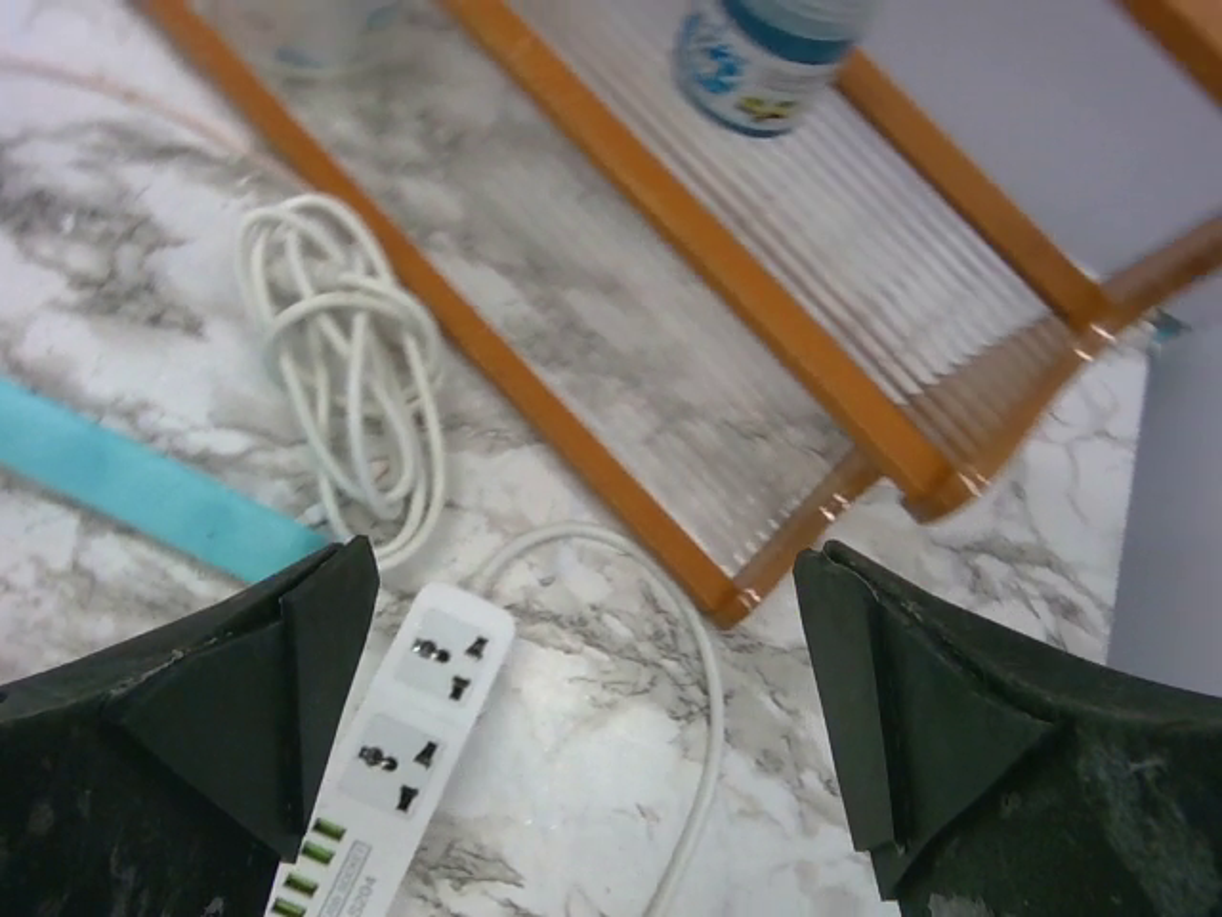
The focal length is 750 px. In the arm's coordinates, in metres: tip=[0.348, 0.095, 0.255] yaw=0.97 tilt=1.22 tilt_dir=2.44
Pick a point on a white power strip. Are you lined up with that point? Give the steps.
White power strip: pixel (396, 755)
Going straight down, the gripper lands at: (486, 656)
Gap right in the picture ≈ -0.037 m
Gap up in the picture ≈ -0.041 m
Picture right, in the arm's axes = (cos(yaw), sin(yaw)) = (cos(0.97), sin(0.97)) = (0.565, 0.825)
Picture up, in the arm's axes = (-sin(yaw), cos(yaw)) = (-0.825, 0.565)
Move = gap right × picture right + gap up × picture up = -0.037 × (0.565, 0.825) + (-0.041) × (-0.825, 0.565) = (0.013, -0.054) m
Goal = tip + move = (0.348, 0.095) + (0.013, -0.054) = (0.361, 0.041) m
Length of the move = √(0.013² + (-0.054)²) = 0.056 m
Lined up (within 0.02 m)? 0.056 ≥ 0.02, so no
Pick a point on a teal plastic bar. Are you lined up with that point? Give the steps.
Teal plastic bar: pixel (107, 472)
Going straight down, the gripper lands at: (486, 656)
Gap right in the picture ≈ -0.160 m
Gap up in the picture ≈ 0.070 m
Picture right, in the arm's axes = (cos(yaw), sin(yaw)) = (cos(0.97), sin(0.97)) = (0.565, 0.825)
Picture up, in the arm's axes = (-sin(yaw), cos(yaw)) = (-0.825, 0.565)
Move = gap right × picture right + gap up × picture up = -0.160 × (0.565, 0.825) + 0.070 × (-0.825, 0.565) = (-0.148, -0.092) m
Goal = tip + move = (0.348, 0.095) + (-0.148, -0.092) = (0.200, 0.003) m
Length of the move = √((-0.148)² + (-0.092)²) = 0.174 m
Lined up (within 0.02 m)? 0.174 ≥ 0.02, so no
